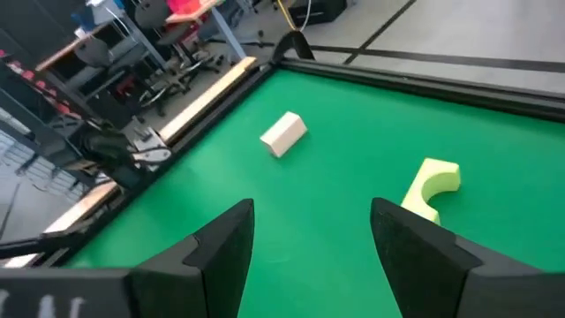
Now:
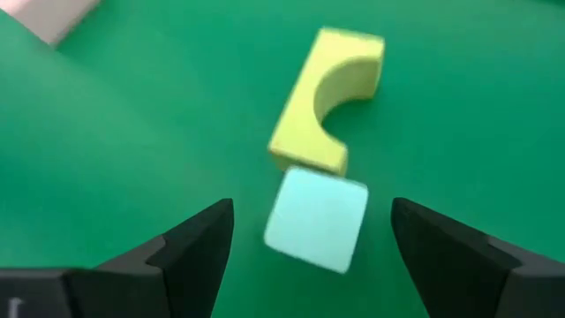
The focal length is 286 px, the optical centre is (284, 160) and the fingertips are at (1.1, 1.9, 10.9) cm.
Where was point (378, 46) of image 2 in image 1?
[455, 167]
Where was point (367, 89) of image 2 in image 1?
[453, 186]
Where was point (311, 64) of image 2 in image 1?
[419, 174]
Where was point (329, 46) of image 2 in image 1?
[429, 166]
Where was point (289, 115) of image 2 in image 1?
[408, 196]
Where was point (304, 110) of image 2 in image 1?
[416, 195]
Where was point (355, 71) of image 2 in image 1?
[443, 177]
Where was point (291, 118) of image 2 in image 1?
[410, 197]
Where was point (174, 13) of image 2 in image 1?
[342, 143]
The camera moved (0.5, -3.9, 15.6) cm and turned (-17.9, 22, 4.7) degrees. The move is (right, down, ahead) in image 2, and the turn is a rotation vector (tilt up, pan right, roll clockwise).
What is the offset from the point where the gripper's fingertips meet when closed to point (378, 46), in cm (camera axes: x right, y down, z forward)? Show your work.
Match in image 1: (455, 167)
Lens distortion: small
Without the rotation = (455, 167) rotated by (17.9, -22, -4.7) degrees = (329, 71)
Disparity in x = 329 - 378 = -49 px
Pixels from centre = 329 - 284 = 45 px
Depth = (focal length * move right - pixels from centre * move ahead) / disparity = (286 * 0.5 - 45 * 15.6) / (-49) = (143 - 702) / (-49) = -559 / (-49) = 11.4 cm
Right of the camera = (x - centre x) * depth / focal length = (378 - 284) * 11.4 / 286 = 3.7 cm
Down from the camera = (y - centre y) * depth / focal length = (46 - 160) * 11.4 / 286 = -4.5 cm
Offset = (right, down, depth) - fingertips = (3.7, -4.5, 11.4) - (1.1, 1.9, 10.9) = (2.6, -6.4, 0.5) cm
Between the fingers? no
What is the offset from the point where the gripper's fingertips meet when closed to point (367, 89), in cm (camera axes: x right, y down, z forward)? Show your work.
Match in image 1: (453, 186)
Lens distortion: small
Without the rotation = (453, 186) rotated by (17.9, -22, -4.7) degrees = (327, 89)
Disparity in x = 327 - 367 = -40 px
Pixels from centre = 327 - 284 = 43 px
Depth = (focal length * move right - pixels from centre * move ahead) / disparity = (286 * 0.5 - 43 * 15.6) / (-40) = (143 - 670.8) / (-40) = -527.8 / (-40) = 13.2 cm
Right of the camera = (x - centre x) * depth / focal length = (367 - 284) * 13.2 / 286 = 3.8 cm
Down from the camera = (y - centre y) * depth / focal length = (89 - 160) * 13.2 / 286 = -3.3 cm
Offset = (right, down, depth) - fingertips = (3.8, -3.3, 13.2) - (1.1, 1.9, 10.9) = (2.7, -5.2, 2.3) cm
Between the fingers? no
